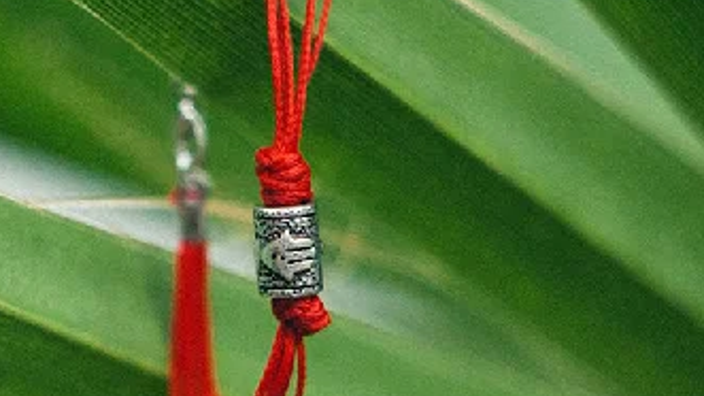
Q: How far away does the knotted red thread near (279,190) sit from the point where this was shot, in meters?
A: 0.276 metres
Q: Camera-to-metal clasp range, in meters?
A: 0.299 metres
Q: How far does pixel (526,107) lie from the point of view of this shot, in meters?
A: 0.285 metres
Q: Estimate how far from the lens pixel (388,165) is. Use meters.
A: 0.288 metres
